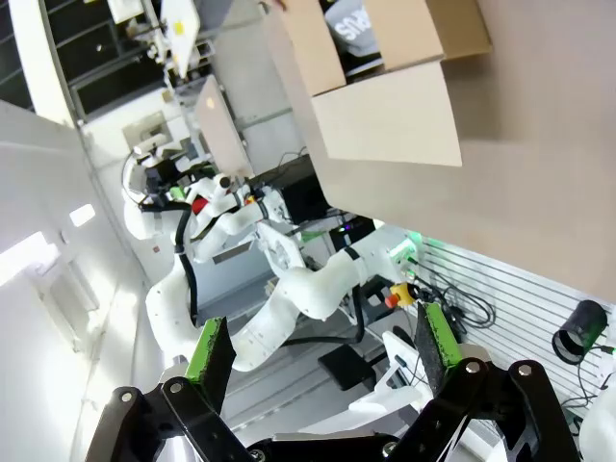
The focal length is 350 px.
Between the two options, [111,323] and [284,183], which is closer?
[284,183]

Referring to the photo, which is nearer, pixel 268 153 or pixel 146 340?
pixel 268 153

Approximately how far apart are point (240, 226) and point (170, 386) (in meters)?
1.946

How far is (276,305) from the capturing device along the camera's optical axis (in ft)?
3.079

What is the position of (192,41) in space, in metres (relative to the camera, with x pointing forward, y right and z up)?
(1.791, -0.694, 1.172)

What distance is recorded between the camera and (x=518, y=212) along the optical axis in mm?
454

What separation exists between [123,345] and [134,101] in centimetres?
359.0

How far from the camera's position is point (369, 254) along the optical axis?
973 millimetres

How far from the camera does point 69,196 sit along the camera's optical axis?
3556 millimetres

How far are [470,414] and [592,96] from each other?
1.239 ft

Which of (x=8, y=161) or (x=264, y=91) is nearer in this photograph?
(x=8, y=161)

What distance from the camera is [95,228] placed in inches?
160.85

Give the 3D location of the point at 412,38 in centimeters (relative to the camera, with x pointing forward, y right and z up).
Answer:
(33.9, 11.7, 22.5)

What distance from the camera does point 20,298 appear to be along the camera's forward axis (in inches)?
72.65

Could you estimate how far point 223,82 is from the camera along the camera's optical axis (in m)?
4.425

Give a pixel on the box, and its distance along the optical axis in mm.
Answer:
(385, 87), 434 mm

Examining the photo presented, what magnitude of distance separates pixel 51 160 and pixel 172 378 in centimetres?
443.9

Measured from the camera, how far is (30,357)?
1668 millimetres
